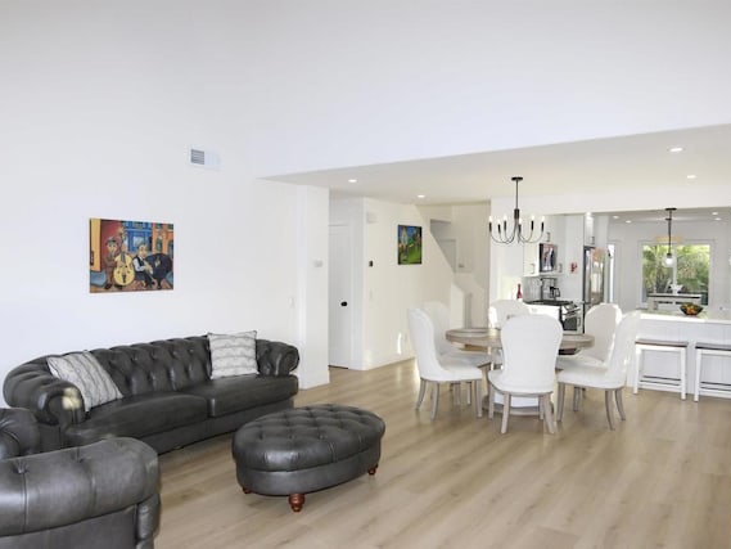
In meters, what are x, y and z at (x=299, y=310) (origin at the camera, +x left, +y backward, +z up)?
(0.81, -7.11, -0.45)

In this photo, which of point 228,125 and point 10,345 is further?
point 228,125

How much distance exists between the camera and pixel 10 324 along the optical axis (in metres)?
4.45

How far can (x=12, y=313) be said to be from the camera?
4.46 m

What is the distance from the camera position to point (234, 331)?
6.36 metres

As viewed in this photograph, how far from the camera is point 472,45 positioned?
4.81 meters

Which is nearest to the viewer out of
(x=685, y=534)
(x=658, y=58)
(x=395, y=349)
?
(x=685, y=534)

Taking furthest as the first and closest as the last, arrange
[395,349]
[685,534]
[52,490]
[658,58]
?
[395,349] → [658,58] → [685,534] → [52,490]

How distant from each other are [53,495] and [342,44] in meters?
4.64

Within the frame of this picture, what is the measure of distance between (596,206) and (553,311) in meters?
1.66

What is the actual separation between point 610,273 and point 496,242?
4.81 metres

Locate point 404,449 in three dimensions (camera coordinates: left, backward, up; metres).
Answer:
(-0.32, -4.72, -1.45)

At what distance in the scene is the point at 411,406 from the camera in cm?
611

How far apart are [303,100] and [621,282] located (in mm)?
8550

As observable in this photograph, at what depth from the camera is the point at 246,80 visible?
6226 mm

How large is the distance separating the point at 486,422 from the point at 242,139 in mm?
3989

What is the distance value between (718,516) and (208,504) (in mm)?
3169

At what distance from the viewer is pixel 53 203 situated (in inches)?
185

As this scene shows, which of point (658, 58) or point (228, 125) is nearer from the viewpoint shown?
point (658, 58)

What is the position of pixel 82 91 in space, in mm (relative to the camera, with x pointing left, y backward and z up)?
(2417, -4897, 1560)

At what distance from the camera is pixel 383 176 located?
626 cm

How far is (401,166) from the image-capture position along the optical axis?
5611 mm

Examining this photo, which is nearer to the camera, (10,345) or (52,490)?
(52,490)
